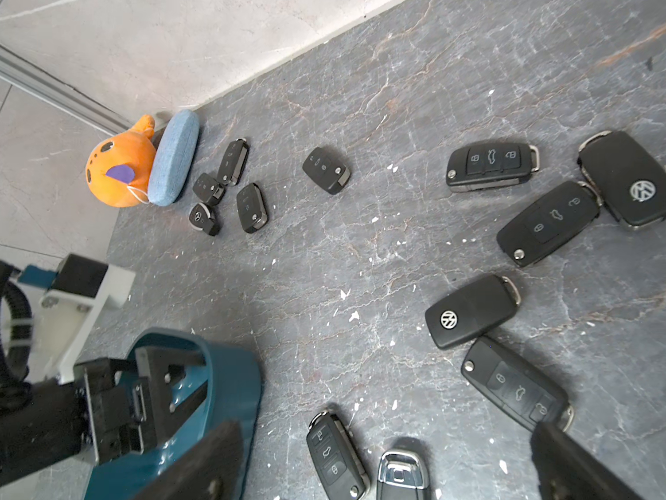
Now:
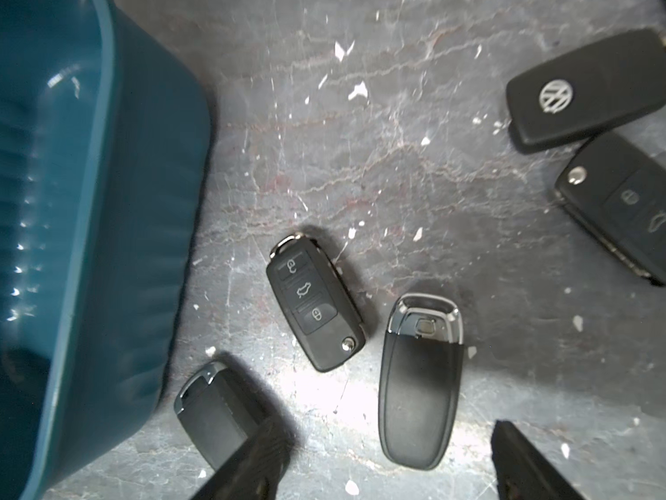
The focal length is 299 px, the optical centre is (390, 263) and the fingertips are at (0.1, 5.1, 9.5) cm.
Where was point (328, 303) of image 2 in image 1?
[341, 461]
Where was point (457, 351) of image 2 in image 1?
[424, 494]
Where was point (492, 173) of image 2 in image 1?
[432, 360]
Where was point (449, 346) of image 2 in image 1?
[415, 491]
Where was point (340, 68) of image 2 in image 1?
[344, 304]
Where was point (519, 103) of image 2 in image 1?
[432, 324]
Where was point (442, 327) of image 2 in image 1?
[409, 476]
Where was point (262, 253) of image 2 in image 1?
[306, 424]
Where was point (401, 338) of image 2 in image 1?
[386, 486]
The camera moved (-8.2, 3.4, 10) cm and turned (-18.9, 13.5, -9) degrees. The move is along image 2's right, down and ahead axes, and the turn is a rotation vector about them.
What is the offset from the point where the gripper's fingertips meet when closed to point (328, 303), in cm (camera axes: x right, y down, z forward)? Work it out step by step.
In image 1: (341, 461)
Lens distortion: small
With the camera's turn undone = (341, 461) rotated by (18.9, -13.5, 9) degrees = (255, 336)
Shift in x = 255 - 328 = -73 px
Pixels from centre = 255 - 390 = -135 px
Depth = (focal length * move right - pixels from centre * move ahead) / shift = (299 * (-8.2) - (-135) * 10) / (-73) = (-2451.8 - (-1350)) / (-73) = -1101.8 / (-73) = 15.1 cm
Right of the camera = (x - centre x) * depth / focal length = (328 - 390) * 15.1 / 299 = -3.1 cm
Down from the camera = (y - centre y) * depth / focal length = (303 - 263) * 15.1 / 299 = 2.0 cm
Offset = (right, down, depth) - fingertips = (-3.1, 2.0, 15.1) - (0.1, 5.1, 9.5) = (-3.2, -3.1, 5.6) cm
If I closed now, would that point be between the fingertips? no
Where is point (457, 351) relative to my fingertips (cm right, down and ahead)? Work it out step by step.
In image 1: (424, 494)
Lens distortion: small
With the camera's turn undone = (424, 494) rotated by (18.9, -13.5, 9) degrees = (329, 364)
Shift in x = 329 - 457 = -128 px
Pixels from centre = 329 - 390 = -61 px
Depth = (focal length * move right - pixels from centre * move ahead) / shift = (299 * (-8.2) - (-61) * 10) / (-128) = (-2451.8 - (-610)) / (-128) = -1841.8 / (-128) = 14.4 cm
Right of the camera: about 3.2 cm
Down from the camera: about 4.0 cm
Offset = (right, down, depth) - fingertips = (3.2, 4.0, 14.4) - (0.1, 5.1, 9.5) = (3.1, -1.1, 4.9) cm
If I closed now, would that point be between the fingertips? no
